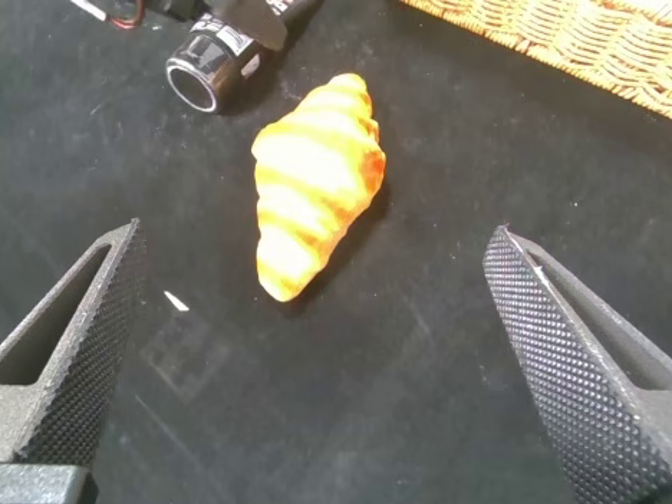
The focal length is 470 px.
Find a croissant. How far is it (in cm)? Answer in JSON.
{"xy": [313, 187], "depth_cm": 27.1}
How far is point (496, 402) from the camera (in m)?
0.254
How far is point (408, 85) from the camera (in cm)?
31.8
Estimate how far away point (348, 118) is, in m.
0.281
